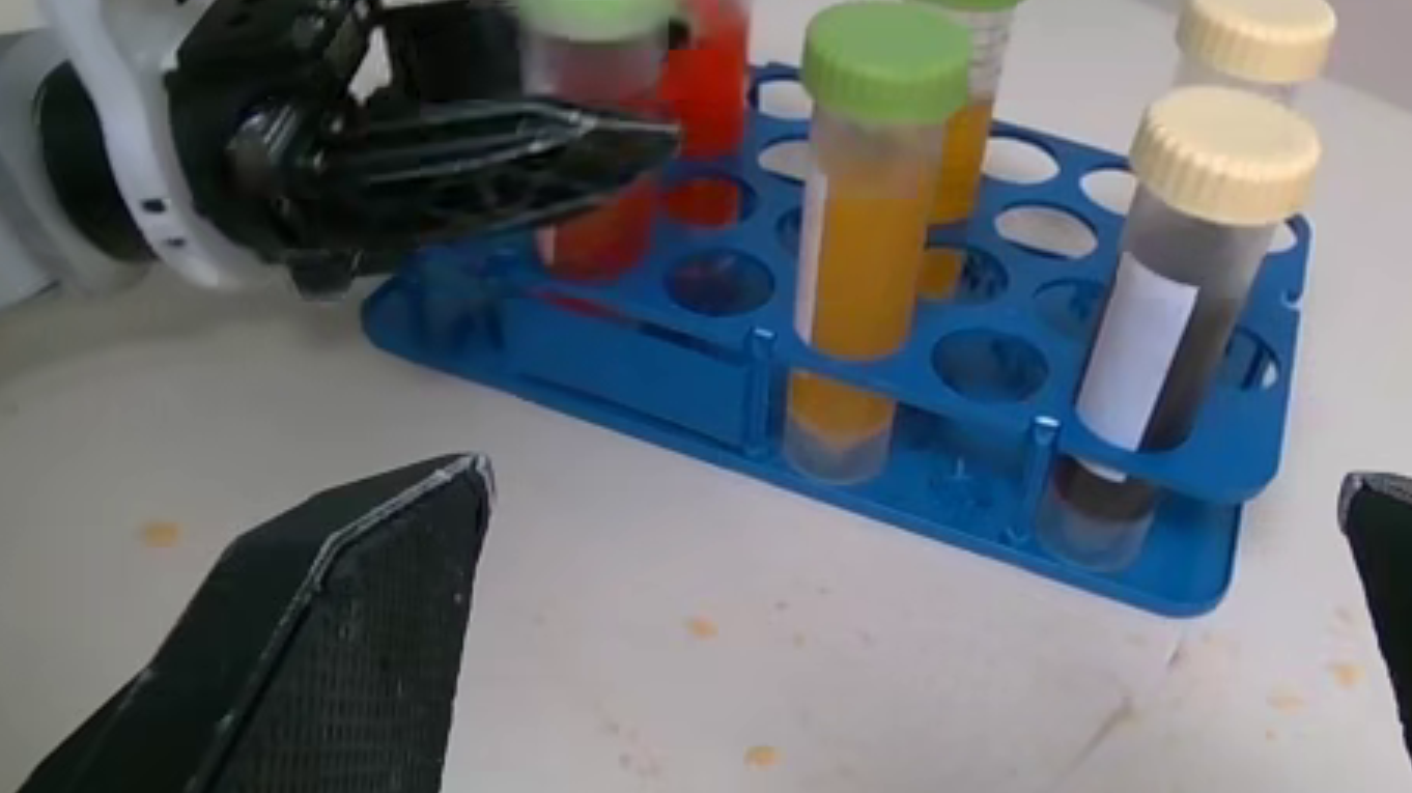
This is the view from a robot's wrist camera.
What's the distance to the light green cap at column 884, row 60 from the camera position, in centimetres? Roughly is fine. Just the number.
25

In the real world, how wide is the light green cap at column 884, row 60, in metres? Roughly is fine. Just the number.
0.03

